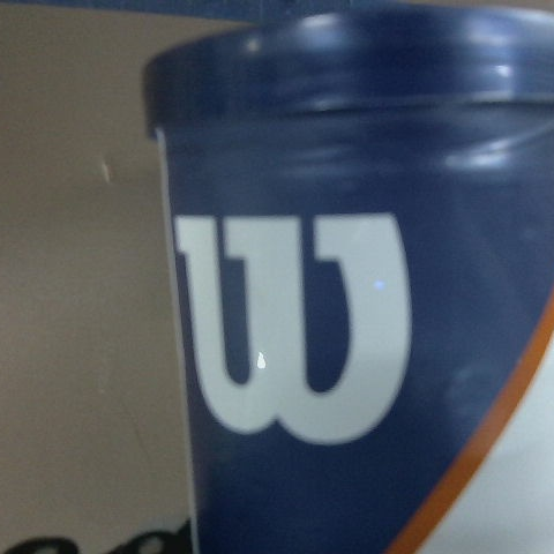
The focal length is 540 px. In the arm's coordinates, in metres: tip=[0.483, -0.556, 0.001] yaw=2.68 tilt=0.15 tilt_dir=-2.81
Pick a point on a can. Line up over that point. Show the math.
Can: at (375, 173)
Where the gripper would land: (365, 472)
Gap right in the image ≈ -0.002 m
Gap up in the image ≈ 0.082 m
Image right, in the arm's axes = (cos(yaw), sin(yaw)) = (cos(2.68), sin(2.68)) = (-0.895, 0.445)
Image up, in the arm's axes = (-sin(yaw), cos(yaw)) = (-0.445, -0.895)
Move = gap right · image right + gap up · image up = -0.002 · (-0.895, 0.445) + 0.082 · (-0.445, -0.895) = (-0.035, -0.074) m
Target = tip + move = (0.483, -0.556) + (-0.035, -0.074) = (0.448, -0.630) m
Distance to move = √((-0.035)² + (-0.074)²) = 0.082 m
Lined up before the move (within 0.02 m)? 0.082 ≥ 0.02, so no
